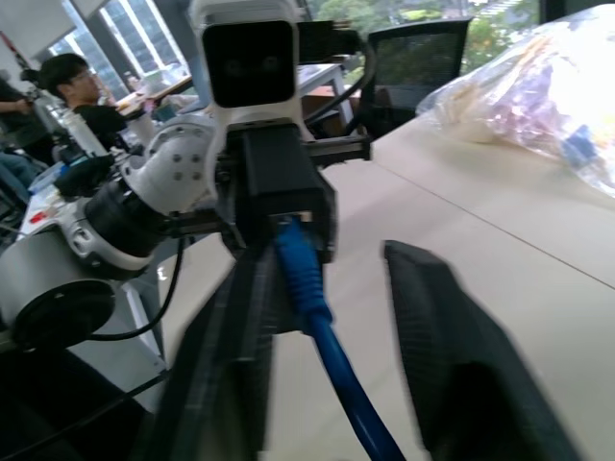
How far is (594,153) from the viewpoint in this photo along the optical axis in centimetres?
38.4

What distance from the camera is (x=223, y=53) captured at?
0.502ft

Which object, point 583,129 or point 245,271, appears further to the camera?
point 583,129

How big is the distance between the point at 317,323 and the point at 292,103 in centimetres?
11.6

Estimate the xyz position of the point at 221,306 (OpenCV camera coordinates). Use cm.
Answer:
(-1.5, 1.4, 7.0)

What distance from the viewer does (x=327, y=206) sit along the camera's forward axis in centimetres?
12.6

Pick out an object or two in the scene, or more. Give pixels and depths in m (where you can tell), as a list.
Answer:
- cable [322,345]
- box [279,172]: 0.134 m

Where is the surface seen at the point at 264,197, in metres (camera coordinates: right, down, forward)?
(-0.012, -0.011, 0.122)

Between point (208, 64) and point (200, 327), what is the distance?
0.411ft

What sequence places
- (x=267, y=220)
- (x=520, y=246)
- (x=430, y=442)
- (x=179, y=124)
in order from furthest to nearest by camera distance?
1. (x=520, y=246)
2. (x=179, y=124)
3. (x=267, y=220)
4. (x=430, y=442)

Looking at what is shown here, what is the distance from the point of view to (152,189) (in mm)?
246

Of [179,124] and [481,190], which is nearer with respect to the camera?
[179,124]

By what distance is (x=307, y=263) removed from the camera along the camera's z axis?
0.331 ft

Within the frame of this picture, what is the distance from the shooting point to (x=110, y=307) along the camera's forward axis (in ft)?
0.883

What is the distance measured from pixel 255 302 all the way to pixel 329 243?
0.061 meters

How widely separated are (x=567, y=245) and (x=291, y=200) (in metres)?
0.356

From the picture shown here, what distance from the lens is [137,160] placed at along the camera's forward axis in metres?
0.267

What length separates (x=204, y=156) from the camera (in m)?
0.240
